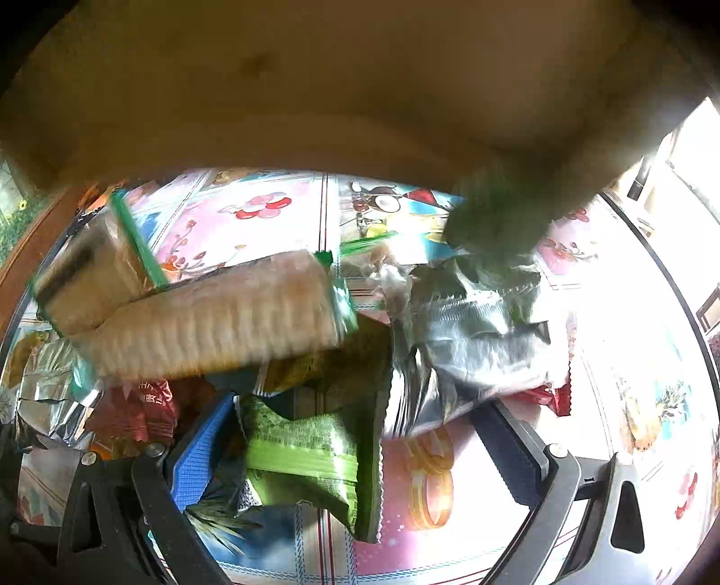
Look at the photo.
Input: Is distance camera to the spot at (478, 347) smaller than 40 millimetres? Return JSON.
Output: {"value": false}
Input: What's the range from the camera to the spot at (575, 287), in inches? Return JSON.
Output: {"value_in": 5.9}
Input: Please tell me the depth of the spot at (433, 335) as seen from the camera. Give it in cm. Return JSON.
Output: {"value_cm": 9.3}
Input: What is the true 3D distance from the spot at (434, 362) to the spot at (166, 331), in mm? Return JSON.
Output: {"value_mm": 89}
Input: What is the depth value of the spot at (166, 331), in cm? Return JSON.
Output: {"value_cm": 7.4}
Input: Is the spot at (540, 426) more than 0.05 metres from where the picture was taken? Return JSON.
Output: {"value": true}
